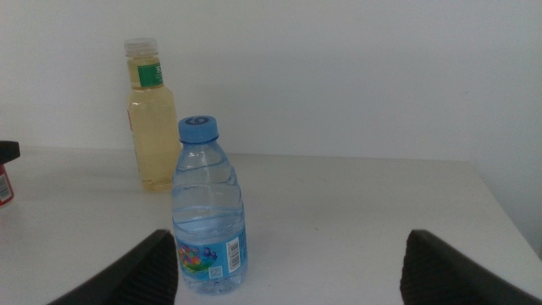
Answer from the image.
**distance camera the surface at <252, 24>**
Depth: 582 mm.

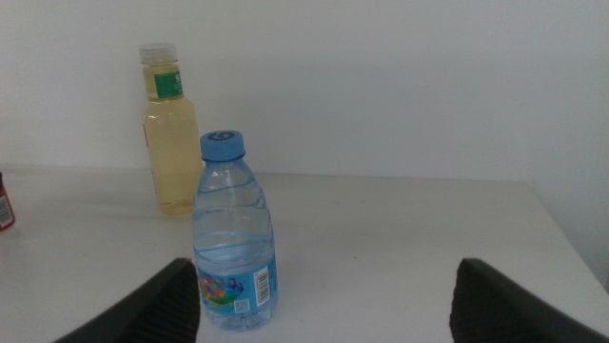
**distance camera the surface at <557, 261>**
Depth: 438 mm.

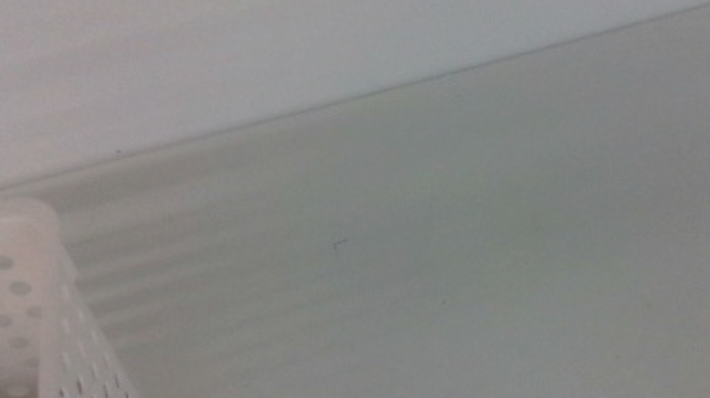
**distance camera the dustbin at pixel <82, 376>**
Depth: 331 mm.

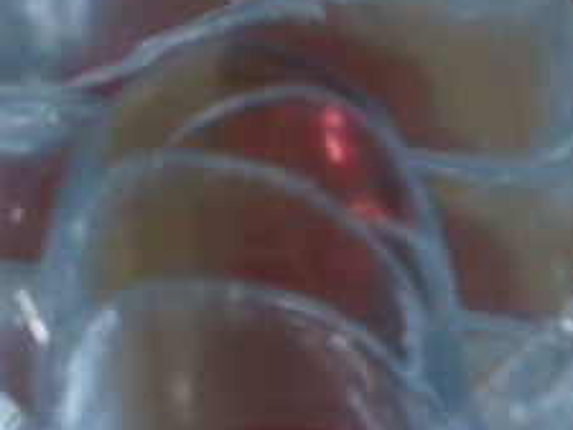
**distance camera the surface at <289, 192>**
Depth: 169 mm.

